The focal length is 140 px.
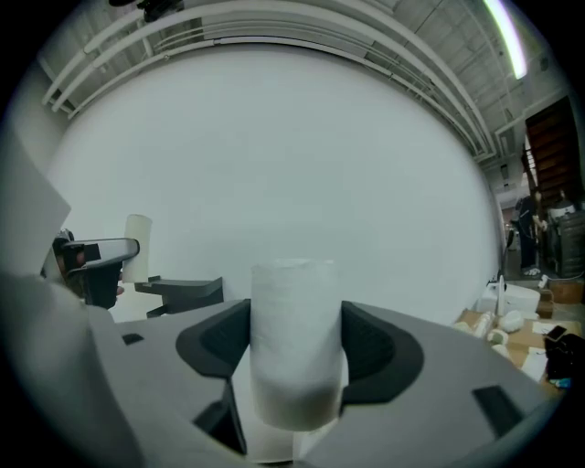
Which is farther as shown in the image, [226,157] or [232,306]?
[226,157]

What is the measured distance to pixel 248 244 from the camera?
0.312m

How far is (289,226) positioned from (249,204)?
113 mm

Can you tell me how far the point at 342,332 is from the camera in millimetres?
79

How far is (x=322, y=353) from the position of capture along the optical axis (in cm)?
6.8

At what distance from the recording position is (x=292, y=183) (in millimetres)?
337

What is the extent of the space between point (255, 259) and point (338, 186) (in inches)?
10.99

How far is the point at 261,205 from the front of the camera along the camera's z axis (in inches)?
12.92

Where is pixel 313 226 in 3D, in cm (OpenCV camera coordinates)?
(4.4, -1.7, 33.1)

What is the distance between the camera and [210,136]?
332 mm

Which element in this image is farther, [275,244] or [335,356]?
[275,244]

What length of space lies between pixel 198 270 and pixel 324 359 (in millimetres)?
323

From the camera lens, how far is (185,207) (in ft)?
0.966

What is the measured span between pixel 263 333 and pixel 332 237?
287 mm

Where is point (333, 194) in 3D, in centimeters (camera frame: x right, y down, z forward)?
(10.0, -10.1, 34.3)

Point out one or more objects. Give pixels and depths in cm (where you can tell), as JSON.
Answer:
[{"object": "black wall holder", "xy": [180, 291]}, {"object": "new white toilet paper roll", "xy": [293, 347], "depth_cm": 6.6}]

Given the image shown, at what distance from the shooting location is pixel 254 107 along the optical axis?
35.9cm
